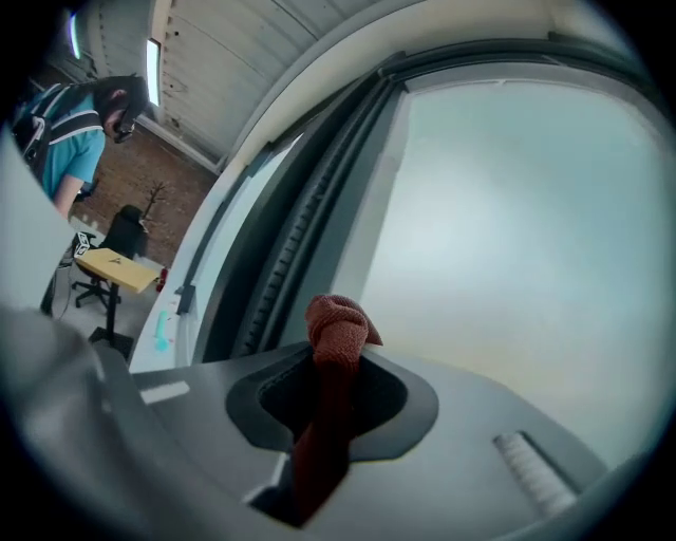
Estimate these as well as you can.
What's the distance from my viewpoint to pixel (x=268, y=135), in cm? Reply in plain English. The range from the camera to pixel (x=268, y=135) is 143.2 cm.
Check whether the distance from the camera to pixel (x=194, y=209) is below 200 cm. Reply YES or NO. NO.
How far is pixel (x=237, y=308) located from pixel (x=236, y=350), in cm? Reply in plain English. Measured in 3D, the distance from pixel (x=237, y=308) to pixel (x=236, y=350) is 4.9 cm.
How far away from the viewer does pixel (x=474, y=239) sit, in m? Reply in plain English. The estimated depth of pixel (x=474, y=239) from the camera is 0.129 m.
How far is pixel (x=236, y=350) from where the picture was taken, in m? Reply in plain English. Measured from the camera, pixel (x=236, y=350) is 0.150 m away.
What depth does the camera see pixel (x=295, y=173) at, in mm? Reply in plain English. Relative to the camera, pixel (x=295, y=173) sits at a depth of 196 mm.
